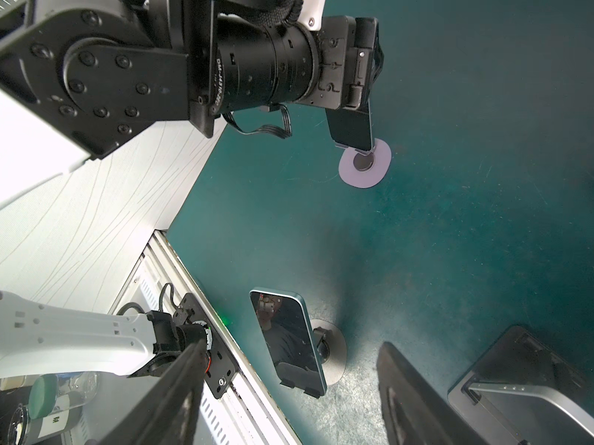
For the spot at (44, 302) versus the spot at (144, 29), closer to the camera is the spot at (144, 29).
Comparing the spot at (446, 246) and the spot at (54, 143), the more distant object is the spot at (446, 246).
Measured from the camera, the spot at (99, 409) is 62.4cm away.
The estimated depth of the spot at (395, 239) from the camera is 37.0cm.
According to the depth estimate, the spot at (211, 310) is 51.9cm from the camera.
